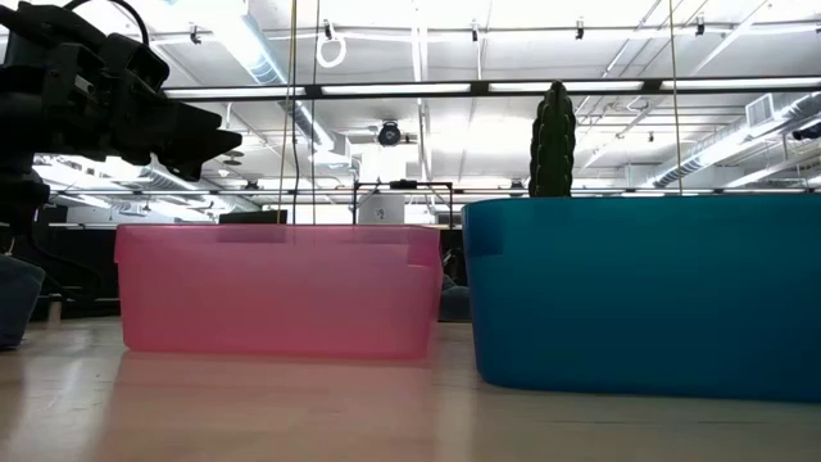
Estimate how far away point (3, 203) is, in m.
0.406
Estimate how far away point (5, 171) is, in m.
0.396
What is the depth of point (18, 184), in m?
0.408
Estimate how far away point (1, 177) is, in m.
0.393
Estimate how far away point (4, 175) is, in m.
0.395
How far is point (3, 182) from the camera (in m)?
0.395
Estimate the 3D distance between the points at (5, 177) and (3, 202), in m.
0.026
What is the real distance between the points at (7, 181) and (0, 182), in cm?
0.6
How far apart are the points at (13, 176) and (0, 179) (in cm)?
1.2
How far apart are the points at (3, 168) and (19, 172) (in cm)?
1.6
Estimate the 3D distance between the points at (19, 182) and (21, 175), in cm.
0.8
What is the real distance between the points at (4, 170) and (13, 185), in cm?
1.6
